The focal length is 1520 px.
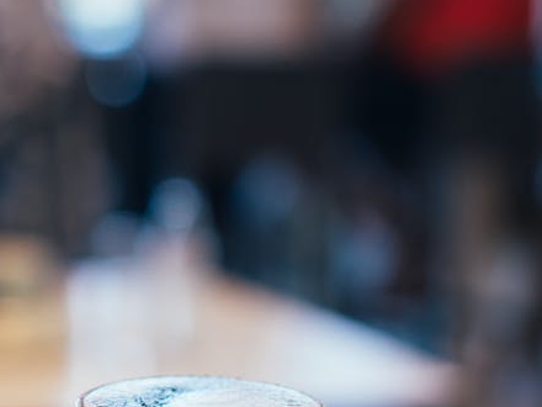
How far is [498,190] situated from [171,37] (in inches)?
48.4

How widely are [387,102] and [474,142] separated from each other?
1.08ft

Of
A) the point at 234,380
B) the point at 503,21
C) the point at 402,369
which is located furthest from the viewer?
the point at 503,21

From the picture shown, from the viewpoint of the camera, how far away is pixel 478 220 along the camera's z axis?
5.02 m

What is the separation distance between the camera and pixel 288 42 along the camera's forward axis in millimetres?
4693

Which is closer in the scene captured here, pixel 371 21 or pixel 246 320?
pixel 246 320

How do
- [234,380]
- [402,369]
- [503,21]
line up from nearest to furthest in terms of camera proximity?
[234,380]
[402,369]
[503,21]

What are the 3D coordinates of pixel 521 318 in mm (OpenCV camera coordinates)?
(823, 378, 5050)

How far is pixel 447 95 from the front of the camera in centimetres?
476

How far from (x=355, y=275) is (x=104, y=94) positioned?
3.75 ft

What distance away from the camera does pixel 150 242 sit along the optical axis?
8.15 ft

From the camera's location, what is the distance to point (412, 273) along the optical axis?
214 inches

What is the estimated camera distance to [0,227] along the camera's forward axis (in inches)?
109

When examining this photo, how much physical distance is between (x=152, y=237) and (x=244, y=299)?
7.6 inches

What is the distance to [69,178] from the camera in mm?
2840

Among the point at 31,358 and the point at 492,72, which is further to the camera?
the point at 492,72

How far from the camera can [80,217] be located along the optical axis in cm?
285

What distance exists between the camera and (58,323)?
7.17 feet

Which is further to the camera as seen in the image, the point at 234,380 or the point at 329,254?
the point at 329,254

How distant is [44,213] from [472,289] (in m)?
2.43

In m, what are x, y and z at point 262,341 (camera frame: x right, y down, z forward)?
(-0.01, 0.20, 2.25)

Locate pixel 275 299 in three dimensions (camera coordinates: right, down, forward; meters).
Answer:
(0.01, 0.16, 2.56)

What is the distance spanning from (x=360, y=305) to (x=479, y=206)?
631 mm
